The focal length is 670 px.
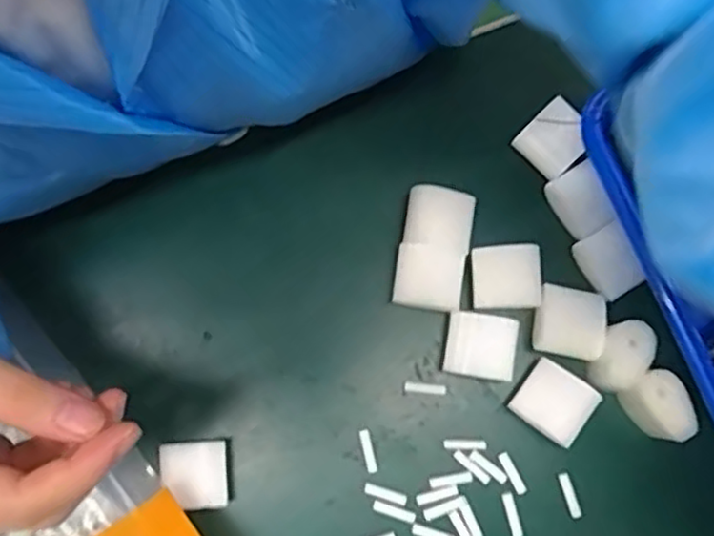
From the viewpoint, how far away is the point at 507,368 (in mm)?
354

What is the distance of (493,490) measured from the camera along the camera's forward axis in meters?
0.361

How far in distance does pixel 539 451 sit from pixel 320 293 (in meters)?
0.147

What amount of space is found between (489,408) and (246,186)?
186 mm

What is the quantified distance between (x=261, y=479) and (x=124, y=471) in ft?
0.235

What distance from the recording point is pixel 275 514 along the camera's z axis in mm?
359

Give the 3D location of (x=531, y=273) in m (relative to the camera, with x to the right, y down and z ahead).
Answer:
(0.095, 0.003, 0.369)

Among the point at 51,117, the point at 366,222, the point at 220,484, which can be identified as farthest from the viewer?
the point at 366,222

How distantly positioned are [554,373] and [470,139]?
142 millimetres

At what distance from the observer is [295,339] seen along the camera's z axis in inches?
14.97

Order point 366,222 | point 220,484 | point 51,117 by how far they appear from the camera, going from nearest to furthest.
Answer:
point 51,117 < point 220,484 < point 366,222

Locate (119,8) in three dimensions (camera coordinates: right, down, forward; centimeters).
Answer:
(-6.9, -7.6, 19.5)

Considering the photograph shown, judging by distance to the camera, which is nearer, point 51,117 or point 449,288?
point 51,117

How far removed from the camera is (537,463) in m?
0.365

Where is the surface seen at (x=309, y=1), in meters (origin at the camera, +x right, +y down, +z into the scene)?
(-0.016, -0.091, 0.230)

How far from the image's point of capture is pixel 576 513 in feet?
1.179

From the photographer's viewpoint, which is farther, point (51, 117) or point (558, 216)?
point (558, 216)

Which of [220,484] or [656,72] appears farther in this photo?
[220,484]

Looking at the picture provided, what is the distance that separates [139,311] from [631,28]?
28.0 centimetres

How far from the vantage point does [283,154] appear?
0.394m

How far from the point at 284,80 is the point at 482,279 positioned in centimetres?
16.8

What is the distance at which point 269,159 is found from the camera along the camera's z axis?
39.3cm

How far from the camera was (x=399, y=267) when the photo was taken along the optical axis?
1.215 ft
